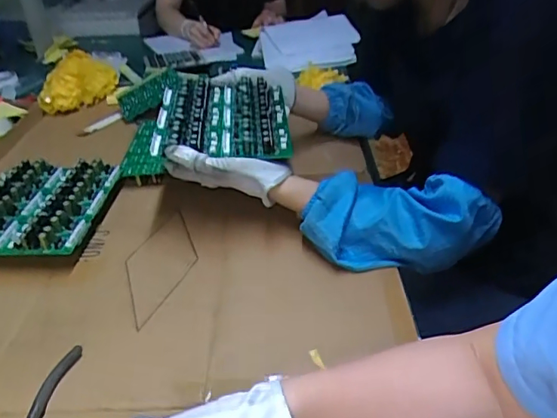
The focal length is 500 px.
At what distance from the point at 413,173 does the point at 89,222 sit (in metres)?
0.575

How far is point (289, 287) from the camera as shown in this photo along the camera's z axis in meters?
0.577

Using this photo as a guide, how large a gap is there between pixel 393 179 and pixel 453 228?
15.89 inches

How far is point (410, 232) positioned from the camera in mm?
574

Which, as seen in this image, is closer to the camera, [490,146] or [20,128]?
[490,146]

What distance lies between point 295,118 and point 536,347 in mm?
581

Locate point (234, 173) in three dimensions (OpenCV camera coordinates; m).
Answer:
(-0.053, -0.042, 0.605)

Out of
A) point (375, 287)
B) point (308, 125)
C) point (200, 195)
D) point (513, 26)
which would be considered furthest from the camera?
point (308, 125)

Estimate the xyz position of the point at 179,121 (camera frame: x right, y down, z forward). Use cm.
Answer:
(-12.9, -11.4, 65.6)

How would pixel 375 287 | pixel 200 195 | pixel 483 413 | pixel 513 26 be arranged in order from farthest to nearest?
pixel 200 195
pixel 375 287
pixel 513 26
pixel 483 413

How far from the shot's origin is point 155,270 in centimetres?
59.1

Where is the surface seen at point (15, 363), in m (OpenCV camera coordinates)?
(-0.254, 0.149, 0.486)

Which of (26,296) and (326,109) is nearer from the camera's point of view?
(26,296)

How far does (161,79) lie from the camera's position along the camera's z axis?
1000 mm

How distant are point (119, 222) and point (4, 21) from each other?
3.492ft

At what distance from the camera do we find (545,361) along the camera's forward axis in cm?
34.6

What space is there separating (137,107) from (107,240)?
16.40 inches

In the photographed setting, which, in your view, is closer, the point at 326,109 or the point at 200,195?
the point at 200,195

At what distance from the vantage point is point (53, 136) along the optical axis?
922 mm

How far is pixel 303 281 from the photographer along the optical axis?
579 mm

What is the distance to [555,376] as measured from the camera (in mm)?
337

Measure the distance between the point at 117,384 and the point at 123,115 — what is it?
0.650m

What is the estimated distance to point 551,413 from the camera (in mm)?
355
